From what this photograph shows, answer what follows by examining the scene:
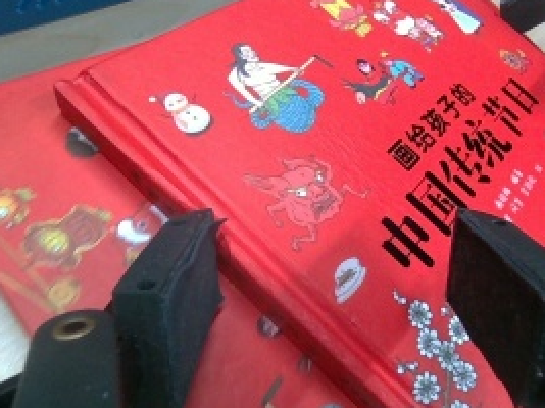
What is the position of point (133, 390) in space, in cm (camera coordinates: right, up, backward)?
(-2.1, -2.9, -6.8)

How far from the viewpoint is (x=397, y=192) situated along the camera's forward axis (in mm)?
117

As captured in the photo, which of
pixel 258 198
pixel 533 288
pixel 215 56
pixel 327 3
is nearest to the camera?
pixel 533 288

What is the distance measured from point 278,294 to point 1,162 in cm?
7.3

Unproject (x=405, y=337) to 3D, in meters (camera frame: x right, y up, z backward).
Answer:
(0.029, -0.029, -0.095)

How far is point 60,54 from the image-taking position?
15.6cm

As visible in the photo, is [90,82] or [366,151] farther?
[366,151]

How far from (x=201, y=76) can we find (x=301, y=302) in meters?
0.062

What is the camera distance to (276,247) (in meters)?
0.102

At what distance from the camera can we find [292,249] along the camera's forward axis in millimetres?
99

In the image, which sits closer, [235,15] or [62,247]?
[62,247]

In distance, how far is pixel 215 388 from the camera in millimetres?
90

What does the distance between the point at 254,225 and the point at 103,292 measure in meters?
0.037

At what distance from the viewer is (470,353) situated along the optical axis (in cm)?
9.6

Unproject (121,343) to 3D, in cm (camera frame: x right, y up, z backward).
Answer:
(-2.3, -2.1, -6.7)

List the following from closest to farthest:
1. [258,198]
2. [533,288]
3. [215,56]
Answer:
1. [533,288]
2. [258,198]
3. [215,56]

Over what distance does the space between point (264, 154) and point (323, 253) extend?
0.028 metres

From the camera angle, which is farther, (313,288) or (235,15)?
(235,15)

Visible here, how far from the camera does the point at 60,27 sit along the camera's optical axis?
0.161 metres

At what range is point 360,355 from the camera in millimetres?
102

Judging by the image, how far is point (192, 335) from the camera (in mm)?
77

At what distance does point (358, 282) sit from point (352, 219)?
0.015 m
